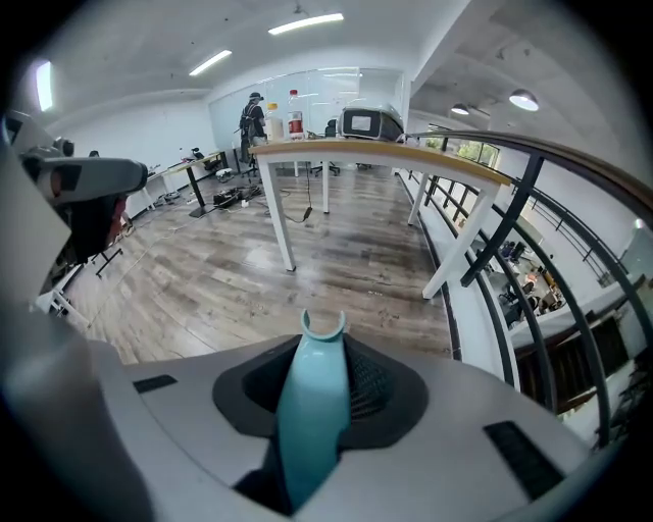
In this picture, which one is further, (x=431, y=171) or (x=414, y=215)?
(x=414, y=215)

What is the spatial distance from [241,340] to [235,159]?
507.0cm

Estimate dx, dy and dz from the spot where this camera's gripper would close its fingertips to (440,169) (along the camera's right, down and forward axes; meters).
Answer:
(0.389, -0.354, 0.298)

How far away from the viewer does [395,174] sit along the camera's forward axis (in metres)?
3.215

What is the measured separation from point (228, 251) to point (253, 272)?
42.6 centimetres

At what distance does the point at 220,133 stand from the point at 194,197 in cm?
275.5

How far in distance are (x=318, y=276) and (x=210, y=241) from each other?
122.8 centimetres

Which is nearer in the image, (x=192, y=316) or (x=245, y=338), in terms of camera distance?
(x=245, y=338)

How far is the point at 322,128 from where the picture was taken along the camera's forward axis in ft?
9.673

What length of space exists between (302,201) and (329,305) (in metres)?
1.556

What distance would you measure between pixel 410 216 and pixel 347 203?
798 mm

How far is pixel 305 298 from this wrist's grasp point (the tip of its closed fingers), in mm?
827

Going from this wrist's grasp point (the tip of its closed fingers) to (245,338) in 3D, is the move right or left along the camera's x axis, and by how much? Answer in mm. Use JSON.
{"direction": "left", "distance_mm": 422}

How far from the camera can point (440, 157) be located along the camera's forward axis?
1.218 ft

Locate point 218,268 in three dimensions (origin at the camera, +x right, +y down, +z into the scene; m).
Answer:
(-0.854, 0.075, 1.084)

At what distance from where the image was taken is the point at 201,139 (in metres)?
3.265

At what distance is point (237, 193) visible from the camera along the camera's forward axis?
2051 mm

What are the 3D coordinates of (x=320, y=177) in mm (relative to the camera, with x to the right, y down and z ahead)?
(-106, -1623, 2865)

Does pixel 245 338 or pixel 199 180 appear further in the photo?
pixel 199 180

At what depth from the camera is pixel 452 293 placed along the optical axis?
0.807 metres

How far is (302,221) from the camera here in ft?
5.127

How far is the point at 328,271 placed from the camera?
1.054 metres

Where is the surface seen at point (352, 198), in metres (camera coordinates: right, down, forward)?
(0.362, -0.841, 2.027)

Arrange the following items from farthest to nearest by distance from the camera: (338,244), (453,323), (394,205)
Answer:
1. (394,205)
2. (338,244)
3. (453,323)

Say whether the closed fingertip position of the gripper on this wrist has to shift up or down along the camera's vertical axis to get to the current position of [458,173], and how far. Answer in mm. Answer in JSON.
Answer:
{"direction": "up", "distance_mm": 343}

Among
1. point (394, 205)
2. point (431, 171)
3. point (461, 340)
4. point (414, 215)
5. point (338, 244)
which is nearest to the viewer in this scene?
point (431, 171)

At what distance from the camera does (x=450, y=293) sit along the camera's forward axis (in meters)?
0.810
